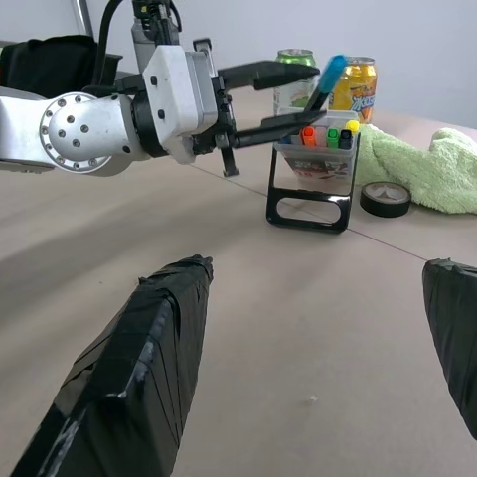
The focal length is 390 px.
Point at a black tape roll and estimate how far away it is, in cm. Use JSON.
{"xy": [384, 200], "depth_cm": 36.9}
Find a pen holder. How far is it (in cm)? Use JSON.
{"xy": [319, 169], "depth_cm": 37.3}
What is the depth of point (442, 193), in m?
0.368
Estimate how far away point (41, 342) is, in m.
0.247
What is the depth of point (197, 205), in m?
0.392
